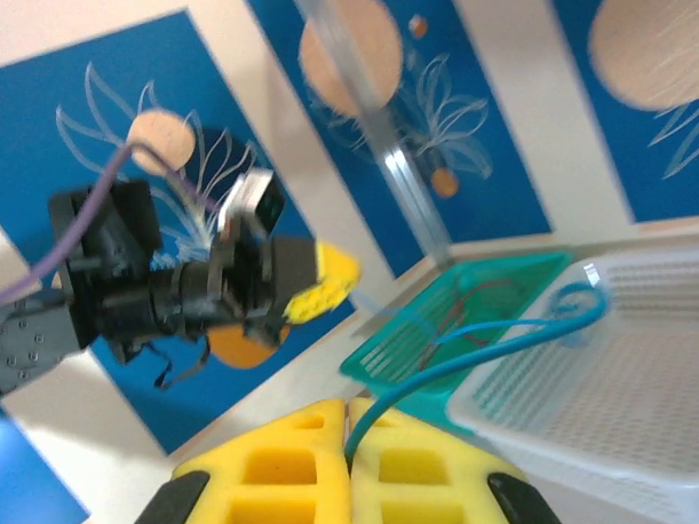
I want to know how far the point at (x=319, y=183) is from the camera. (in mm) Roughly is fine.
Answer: 859
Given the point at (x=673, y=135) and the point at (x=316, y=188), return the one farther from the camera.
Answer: point at (x=316, y=188)
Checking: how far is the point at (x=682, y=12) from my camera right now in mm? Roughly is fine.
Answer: 477
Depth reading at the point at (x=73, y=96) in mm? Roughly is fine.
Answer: 661
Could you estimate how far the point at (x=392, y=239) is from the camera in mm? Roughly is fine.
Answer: 938
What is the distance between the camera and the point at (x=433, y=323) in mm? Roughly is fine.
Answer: 844
